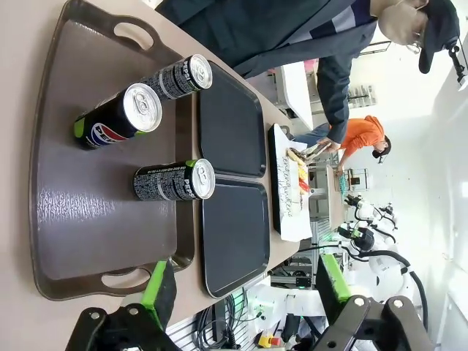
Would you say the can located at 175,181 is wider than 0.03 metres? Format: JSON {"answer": true}
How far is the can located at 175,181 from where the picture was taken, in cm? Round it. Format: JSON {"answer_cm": 32}
